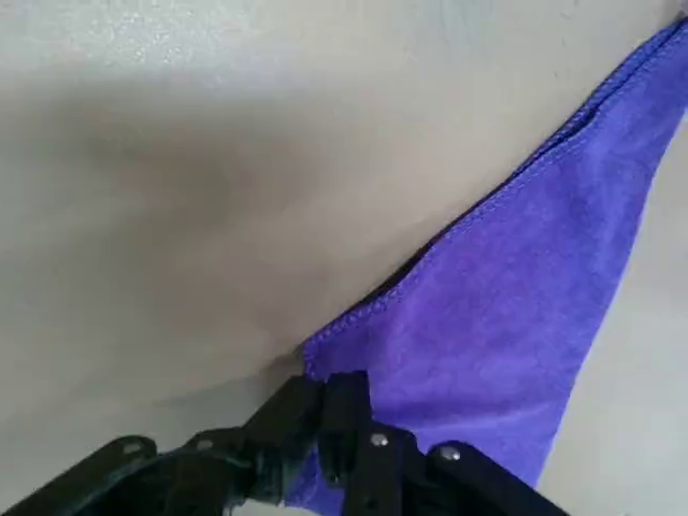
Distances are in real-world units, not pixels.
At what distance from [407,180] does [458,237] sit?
0.036 metres

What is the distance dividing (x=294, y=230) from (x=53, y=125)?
7.9 centimetres

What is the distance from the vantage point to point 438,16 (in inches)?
5.64

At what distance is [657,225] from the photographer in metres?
0.224

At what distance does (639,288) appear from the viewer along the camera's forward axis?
24.0cm

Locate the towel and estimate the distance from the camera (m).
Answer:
(516, 323), 0.211 m

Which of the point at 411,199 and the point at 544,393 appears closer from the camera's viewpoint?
the point at 411,199

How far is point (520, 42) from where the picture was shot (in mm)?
158

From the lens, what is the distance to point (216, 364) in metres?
0.164

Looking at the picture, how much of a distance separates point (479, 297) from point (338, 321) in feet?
0.232

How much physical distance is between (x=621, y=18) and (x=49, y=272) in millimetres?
234

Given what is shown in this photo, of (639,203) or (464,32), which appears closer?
(464,32)

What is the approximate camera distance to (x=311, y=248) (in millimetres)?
159

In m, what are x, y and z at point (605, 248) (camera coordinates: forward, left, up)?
(0.213, -0.133, 0.007)

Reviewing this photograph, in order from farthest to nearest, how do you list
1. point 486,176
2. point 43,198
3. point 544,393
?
point 544,393, point 486,176, point 43,198

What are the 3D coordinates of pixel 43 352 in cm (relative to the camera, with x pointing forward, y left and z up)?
(13.9, 10.3, -3.0)

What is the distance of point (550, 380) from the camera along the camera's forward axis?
239mm

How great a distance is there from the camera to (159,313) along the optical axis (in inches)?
5.83
